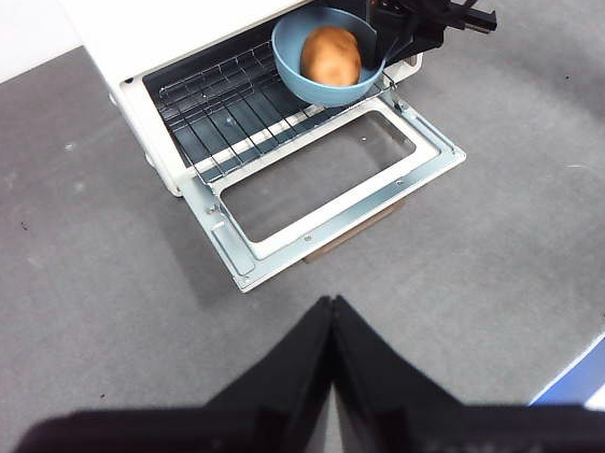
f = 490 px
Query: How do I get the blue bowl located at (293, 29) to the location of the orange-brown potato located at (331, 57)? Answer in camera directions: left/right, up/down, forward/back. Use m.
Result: right 0.04, then down 0.04, then back 0.03
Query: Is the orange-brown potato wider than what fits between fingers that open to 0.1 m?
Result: No
